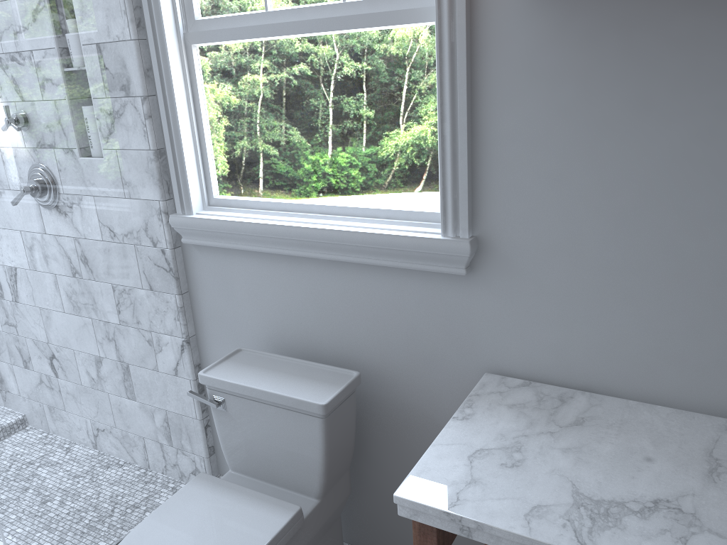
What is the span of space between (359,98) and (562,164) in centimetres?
1252

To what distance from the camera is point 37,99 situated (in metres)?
4.55

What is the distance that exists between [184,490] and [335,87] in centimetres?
1254

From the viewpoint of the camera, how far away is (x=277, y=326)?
1.99 metres

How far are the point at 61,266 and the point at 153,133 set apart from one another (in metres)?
2.78

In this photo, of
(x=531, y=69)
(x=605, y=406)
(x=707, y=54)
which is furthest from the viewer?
(x=605, y=406)

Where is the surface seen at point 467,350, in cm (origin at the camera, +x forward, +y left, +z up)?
(168, -28, -21)

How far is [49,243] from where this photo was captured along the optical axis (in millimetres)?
4334

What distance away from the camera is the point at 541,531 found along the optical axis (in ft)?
3.61

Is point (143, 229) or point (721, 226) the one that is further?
point (143, 229)

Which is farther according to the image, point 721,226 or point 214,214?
point 214,214

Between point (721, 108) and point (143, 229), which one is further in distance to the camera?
point (143, 229)

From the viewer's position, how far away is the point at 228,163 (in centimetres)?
1369

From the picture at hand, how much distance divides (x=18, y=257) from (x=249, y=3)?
417 inches

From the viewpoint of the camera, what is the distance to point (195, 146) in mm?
1958

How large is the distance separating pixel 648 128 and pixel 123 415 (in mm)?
3935

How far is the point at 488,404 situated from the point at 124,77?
4.35 m

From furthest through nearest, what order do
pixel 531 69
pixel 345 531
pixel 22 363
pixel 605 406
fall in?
pixel 22 363 → pixel 345 531 → pixel 605 406 → pixel 531 69

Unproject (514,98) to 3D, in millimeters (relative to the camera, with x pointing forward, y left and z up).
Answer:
(1410, -338, 389)

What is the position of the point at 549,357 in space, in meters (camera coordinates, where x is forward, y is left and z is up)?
(1.57, -0.46, -0.21)

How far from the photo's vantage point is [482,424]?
4.68 ft

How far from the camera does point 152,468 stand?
4380mm

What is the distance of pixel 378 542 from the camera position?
2076 mm
